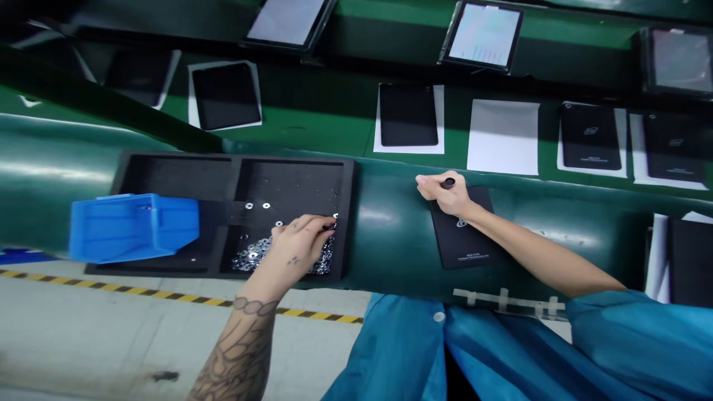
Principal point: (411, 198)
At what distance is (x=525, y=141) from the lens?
15.43 inches

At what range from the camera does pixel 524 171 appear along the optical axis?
1.231ft

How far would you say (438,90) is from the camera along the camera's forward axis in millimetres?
406

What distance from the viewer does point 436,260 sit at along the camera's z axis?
0.34 m

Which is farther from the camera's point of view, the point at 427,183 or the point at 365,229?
the point at 365,229

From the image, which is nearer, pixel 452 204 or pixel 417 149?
pixel 452 204

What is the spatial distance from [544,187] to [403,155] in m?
0.31

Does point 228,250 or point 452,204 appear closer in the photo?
point 452,204

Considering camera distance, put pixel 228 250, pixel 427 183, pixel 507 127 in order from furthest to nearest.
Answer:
pixel 507 127 → pixel 228 250 → pixel 427 183

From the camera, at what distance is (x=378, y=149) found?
0.38 m

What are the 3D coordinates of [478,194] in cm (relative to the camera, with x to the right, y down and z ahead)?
(13.8, -1.2, 35.9)

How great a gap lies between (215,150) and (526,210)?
0.64 meters

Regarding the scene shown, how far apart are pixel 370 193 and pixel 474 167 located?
23.3 cm

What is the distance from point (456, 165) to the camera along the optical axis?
373mm

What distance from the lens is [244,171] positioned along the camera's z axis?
34.6 cm

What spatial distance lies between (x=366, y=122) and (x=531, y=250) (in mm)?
474

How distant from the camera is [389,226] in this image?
0.35 m

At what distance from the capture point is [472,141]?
15.30 inches

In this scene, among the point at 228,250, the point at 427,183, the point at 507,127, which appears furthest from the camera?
the point at 507,127

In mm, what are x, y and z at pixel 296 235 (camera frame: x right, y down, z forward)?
(-171, 72, 259)

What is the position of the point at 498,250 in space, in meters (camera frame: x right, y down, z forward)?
(0.173, 0.135, 0.348)

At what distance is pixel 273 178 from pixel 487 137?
470mm

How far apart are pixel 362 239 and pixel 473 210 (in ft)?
0.74
